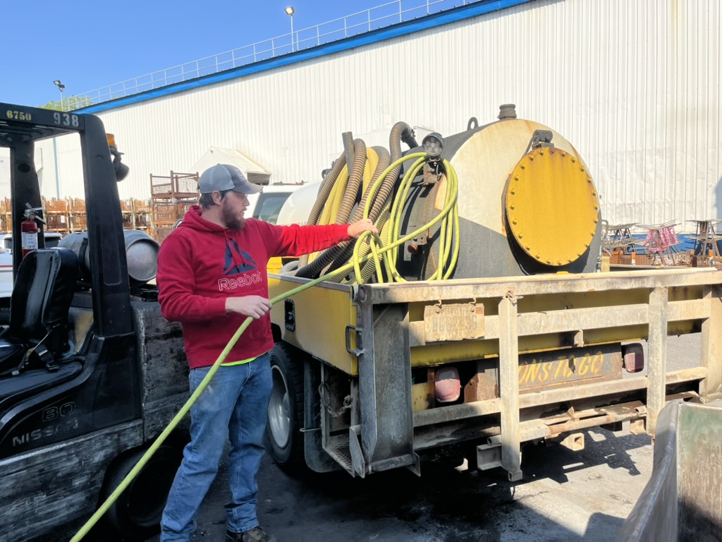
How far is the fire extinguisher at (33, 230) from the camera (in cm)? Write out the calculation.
Edges: (36, 207), (23, 257)
True size: about 32.3 cm
Apparent size = sqrt((36 - 23)^2 + (257 - 207)^2) = 52 px
Focal length: about 540 px
Depth = focal length * true size / apparent size = 540 * 32.3 / 52 = 335.4 cm
